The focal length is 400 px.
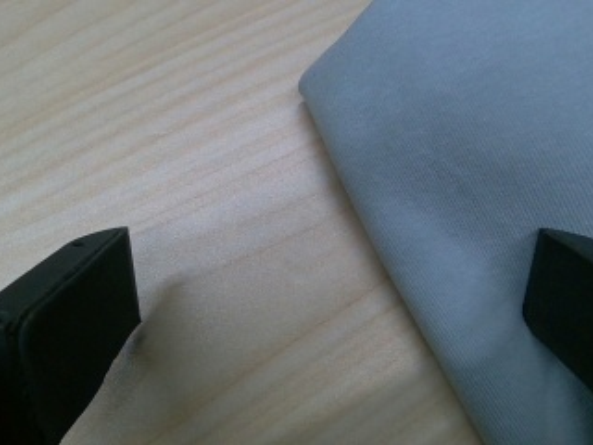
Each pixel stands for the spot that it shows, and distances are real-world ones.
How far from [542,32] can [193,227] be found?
10.0 cm

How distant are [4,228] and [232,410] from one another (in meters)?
0.079

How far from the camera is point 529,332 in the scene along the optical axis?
3.35 inches

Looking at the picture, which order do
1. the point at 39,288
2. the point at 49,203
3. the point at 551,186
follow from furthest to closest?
1. the point at 49,203
2. the point at 551,186
3. the point at 39,288

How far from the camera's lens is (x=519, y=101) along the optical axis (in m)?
0.096

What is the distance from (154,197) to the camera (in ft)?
0.367

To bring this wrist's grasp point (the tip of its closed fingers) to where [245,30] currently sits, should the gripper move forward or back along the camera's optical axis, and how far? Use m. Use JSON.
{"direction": "forward", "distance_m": 0.020}

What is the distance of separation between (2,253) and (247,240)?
66 mm

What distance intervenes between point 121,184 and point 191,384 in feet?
0.191

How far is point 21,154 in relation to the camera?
11.7 cm

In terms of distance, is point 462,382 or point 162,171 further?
point 162,171

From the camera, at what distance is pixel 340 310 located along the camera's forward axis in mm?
99

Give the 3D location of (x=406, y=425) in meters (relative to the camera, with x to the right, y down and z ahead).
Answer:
(0.025, 0.045, 0.089)

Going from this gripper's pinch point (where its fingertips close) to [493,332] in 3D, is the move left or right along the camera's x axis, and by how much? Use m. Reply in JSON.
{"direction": "right", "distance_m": 0.033}

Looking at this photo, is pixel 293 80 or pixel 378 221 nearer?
pixel 378 221

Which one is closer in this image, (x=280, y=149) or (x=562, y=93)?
(x=562, y=93)

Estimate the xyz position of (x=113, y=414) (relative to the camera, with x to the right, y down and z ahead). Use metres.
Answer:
(-0.042, 0.044, 0.092)

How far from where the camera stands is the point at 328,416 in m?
0.090

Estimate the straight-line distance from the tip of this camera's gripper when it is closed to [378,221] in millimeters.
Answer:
19

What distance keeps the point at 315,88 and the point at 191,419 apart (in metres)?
0.090

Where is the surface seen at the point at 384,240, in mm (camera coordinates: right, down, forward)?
(22, 4, 100)

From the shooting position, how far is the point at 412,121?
0.328 feet

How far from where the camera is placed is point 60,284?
0.063 metres

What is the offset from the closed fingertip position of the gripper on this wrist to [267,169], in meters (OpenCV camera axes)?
(-0.017, -0.023, 0.001)

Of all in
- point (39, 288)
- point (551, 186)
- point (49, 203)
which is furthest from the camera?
point (49, 203)

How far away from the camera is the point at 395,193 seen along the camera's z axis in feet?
0.304

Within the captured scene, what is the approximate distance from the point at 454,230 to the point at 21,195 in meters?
0.116
